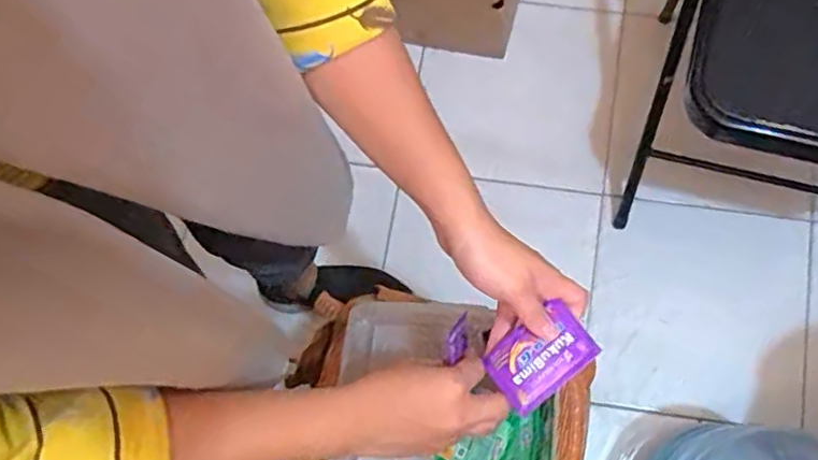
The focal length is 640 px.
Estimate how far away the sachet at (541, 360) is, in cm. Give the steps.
Opposite edges: (496, 389), (581, 324)
Physical span ~ 8.0 cm
Span in pixels = sqrt((581 - 496)**2 + (389 - 324)**2) = 107 px
Depth = focal length * physical span / span in pixels = 640 * 8.0 / 107 = 47.9 cm
